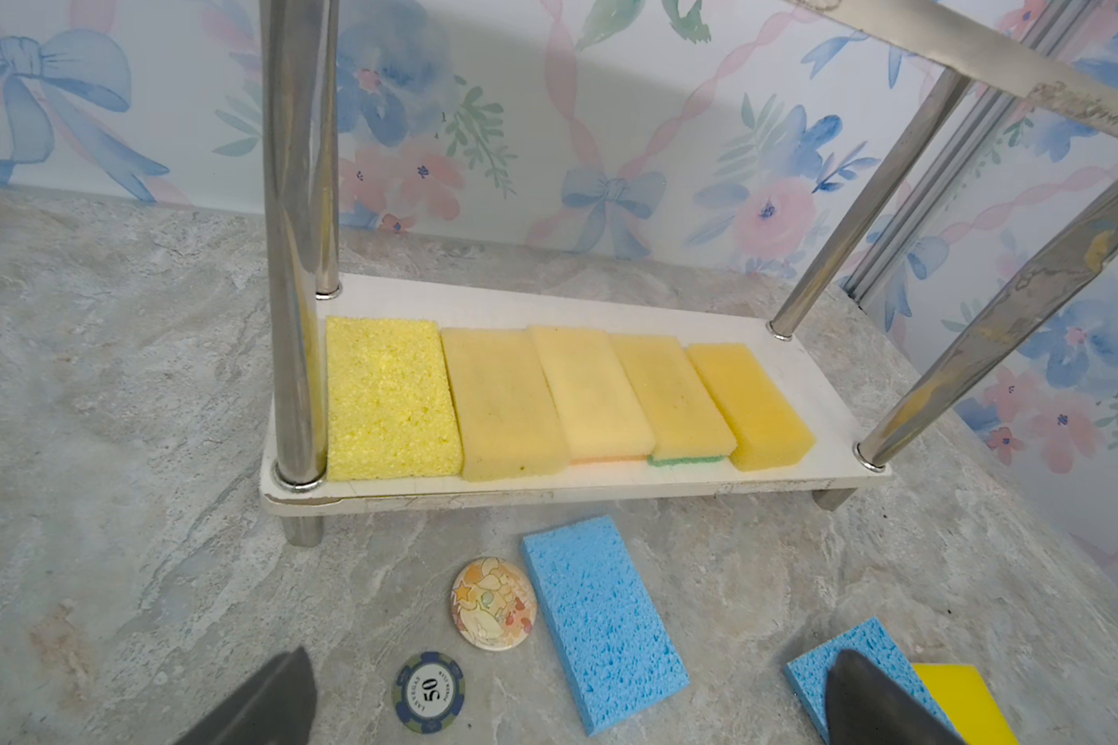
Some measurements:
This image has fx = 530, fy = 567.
Quick check: width of the poker chip at (429,684)?
A. 0.04 m B. 0.06 m
A.
